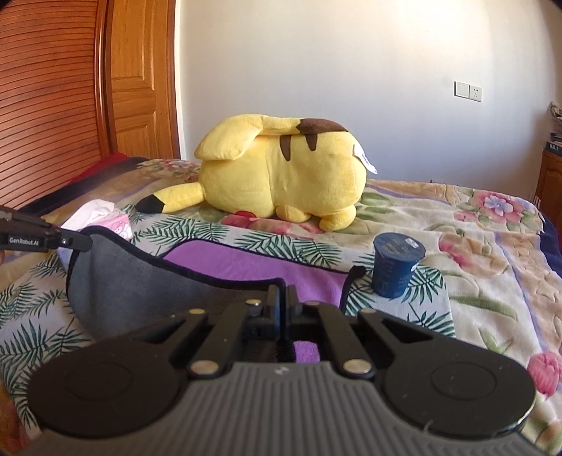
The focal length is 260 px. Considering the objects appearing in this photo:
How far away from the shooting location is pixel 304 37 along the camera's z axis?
1211 millimetres

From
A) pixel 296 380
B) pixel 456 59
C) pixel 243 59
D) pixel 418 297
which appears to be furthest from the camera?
pixel 243 59

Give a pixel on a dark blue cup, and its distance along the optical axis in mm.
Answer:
(397, 267), 283 mm

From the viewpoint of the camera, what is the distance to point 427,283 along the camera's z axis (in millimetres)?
330

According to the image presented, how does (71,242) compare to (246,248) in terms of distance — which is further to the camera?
(246,248)

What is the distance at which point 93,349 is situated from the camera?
0.053 m

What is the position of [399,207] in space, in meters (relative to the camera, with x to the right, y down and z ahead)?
(0.292, -0.055, 0.602)

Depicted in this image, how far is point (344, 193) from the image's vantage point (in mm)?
489

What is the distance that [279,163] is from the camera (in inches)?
20.73

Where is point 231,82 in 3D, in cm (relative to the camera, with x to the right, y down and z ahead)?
(-33.3, -97.6, 150.0)

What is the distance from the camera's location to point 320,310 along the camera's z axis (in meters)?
0.090

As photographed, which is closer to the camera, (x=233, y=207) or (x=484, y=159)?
(x=233, y=207)

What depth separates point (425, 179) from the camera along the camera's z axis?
1.327m

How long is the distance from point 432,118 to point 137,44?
1.864 m

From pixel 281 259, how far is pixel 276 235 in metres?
0.077

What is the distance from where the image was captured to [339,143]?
19.11 inches

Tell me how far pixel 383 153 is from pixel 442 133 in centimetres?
37.4

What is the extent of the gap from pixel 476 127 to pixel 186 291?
157.3 centimetres
